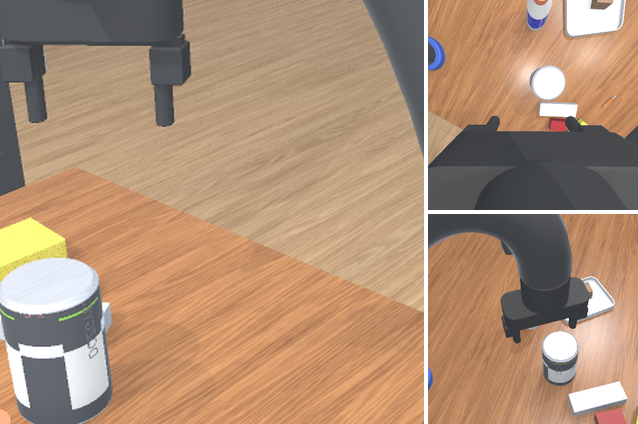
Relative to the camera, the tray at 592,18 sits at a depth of 12 in.
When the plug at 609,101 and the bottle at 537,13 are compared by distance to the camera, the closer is the bottle.
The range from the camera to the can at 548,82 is 9 in.
